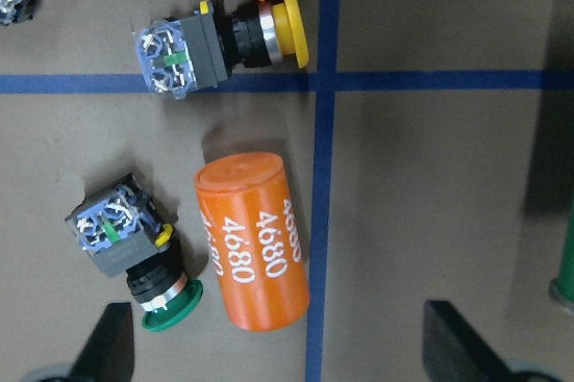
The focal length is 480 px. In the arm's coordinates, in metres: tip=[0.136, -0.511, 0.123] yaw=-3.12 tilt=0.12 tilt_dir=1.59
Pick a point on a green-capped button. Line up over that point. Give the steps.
Green-capped button: pixel (139, 255)
Spot straight below the gripper: (270, 218)
Offset right in the image ≈ -0.068 m
Offset up in the image ≈ -0.025 m
Image right, in the arm's axes = (cos(yaw), sin(yaw)) = (cos(-3.12), sin(-3.12)) = (-1.000, -0.022)
Image up, in the arm's axes = (-sin(yaw), cos(yaw)) = (0.022, -1.000)
Move = offset right × image right + offset up × image up = -0.068 × (-1.000, -0.022) + (-0.025) × (0.022, -1.000) = (0.067, 0.026) m
New position = tip + move = (0.136, -0.511) + (0.067, 0.026) = (0.203, -0.485) m
Length of the move = √(0.067² + 0.026²) = 0.072 m
Already lined up (within 0.02 m)? 0.072 ≥ 0.02, so no
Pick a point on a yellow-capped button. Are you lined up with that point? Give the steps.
Yellow-capped button: pixel (221, 54)
Spot straight below the gripper: (270, 218)
Offset right in the image ≈ -0.021 m
Offset up in the image ≈ 0.077 m
Image right, in the arm's axes = (cos(yaw), sin(yaw)) = (cos(-3.12), sin(-3.12)) = (-1.000, -0.022)
Image up, in the arm's axes = (-sin(yaw), cos(yaw)) = (0.022, -1.000)
Move = offset right × image right + offset up × image up = -0.021 × (-1.000, -0.022) + 0.077 × (0.022, -1.000) = (0.023, -0.077) m
New position = tip + move = (0.136, -0.511) + (0.023, -0.077) = (0.159, -0.588) m
Length of the move = √(0.023² + (-0.077)²) = 0.080 m
Lined up (within 0.02 m)? 0.080 ≥ 0.02, so no
